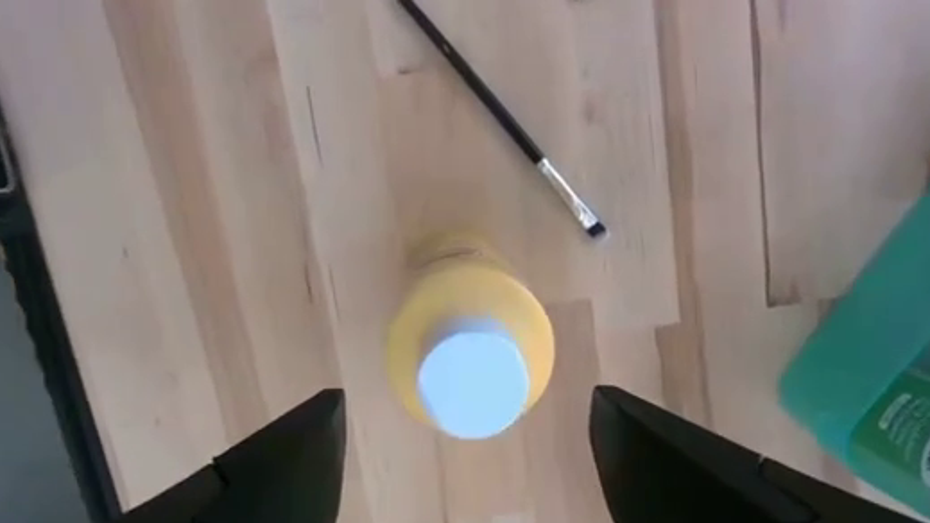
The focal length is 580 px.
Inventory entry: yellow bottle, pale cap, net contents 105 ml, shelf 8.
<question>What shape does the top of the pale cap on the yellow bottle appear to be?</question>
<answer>Round</answer>
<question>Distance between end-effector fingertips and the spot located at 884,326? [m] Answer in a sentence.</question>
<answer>Distance from the claw tips to the spot located at 884,326 is estimated at 0.237 m.</answer>
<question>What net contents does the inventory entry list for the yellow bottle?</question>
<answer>The entry lists net contents of 105 ml.</answer>
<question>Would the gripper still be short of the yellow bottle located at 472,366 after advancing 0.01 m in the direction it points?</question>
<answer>Yes.</answer>
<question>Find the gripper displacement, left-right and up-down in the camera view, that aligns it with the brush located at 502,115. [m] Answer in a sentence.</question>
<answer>The gripper is lined up with the brush located at 502,115 once it moves 0.024 m to the right and 0.049 m up.</answer>
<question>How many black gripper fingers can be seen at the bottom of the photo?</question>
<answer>Two fingers</answer>
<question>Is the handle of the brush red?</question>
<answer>No, the brush handle is black.</answer>
